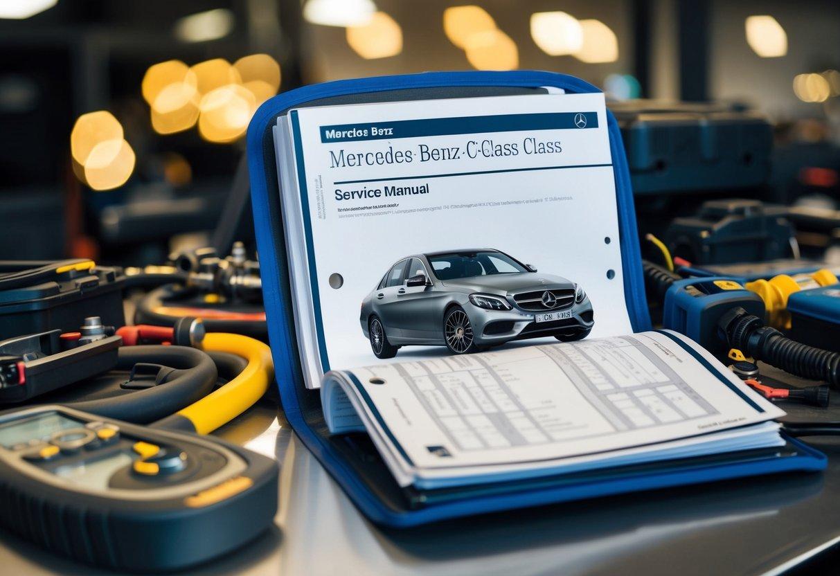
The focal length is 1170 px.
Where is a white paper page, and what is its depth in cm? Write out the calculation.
Position in the image: (553, 403)
Edge pixels: (365, 413), (775, 406)
Apparent span = sqrt((775 - 365)^2 + (413 - 406)^2) = 410 px
Real span: about 23.5 cm
Distance from the camera = focal length * real span / apparent span = 1170 * 23.5 / 410 = 67.1 cm
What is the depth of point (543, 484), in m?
0.616
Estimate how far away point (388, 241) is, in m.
0.783
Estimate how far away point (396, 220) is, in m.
0.785
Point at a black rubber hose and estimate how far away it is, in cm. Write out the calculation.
Position in the image: (161, 393)
Edge pixels: (66, 405), (213, 363)
Apparent span = sqrt((213 - 66)^2 + (405 - 363)^2) = 153 px
Real span: about 9.3 cm
Distance from the camera = focal length * real span / apparent span = 1170 * 9.3 / 153 = 71.1 cm
